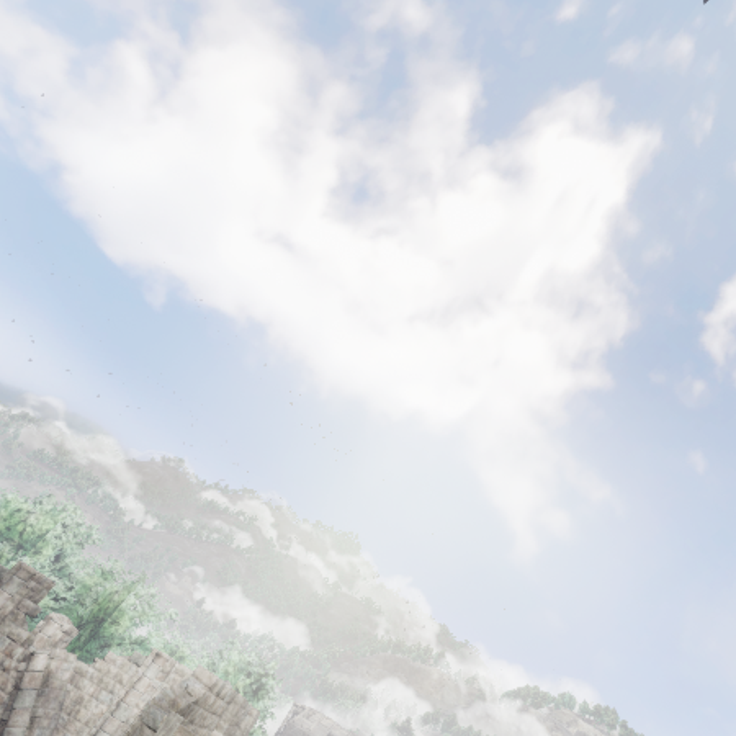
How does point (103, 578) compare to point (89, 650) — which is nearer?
point (89, 650)

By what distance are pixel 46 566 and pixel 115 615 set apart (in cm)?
995

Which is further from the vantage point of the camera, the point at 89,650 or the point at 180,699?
the point at 89,650

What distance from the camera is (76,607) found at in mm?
31615

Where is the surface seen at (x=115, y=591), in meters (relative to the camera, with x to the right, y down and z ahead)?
(-13.77, 12.71, 30.17)

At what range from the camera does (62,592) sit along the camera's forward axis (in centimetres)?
3200

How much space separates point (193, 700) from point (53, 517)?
29.8 metres

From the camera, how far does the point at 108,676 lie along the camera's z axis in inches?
997

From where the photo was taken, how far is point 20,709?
65.5 feet

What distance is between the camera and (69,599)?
31.8 m

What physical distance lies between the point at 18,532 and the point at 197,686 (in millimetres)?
28242

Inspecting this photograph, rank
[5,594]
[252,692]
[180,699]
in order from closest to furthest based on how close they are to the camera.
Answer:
[180,699], [5,594], [252,692]

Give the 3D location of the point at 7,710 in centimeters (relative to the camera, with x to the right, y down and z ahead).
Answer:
(-1316, 1289, 2023)

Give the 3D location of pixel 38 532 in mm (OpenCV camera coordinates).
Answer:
(-22937, 12034, 39357)

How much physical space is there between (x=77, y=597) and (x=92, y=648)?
3.10m

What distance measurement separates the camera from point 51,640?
26.0 meters

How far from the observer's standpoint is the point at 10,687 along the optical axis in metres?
20.8

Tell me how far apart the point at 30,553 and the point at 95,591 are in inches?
404

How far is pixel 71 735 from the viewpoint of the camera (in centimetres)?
2383

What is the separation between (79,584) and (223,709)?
17.2 meters

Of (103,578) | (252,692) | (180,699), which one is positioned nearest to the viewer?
(180,699)

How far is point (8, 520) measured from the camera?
37.2 meters

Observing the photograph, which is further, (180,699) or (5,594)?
(5,594)
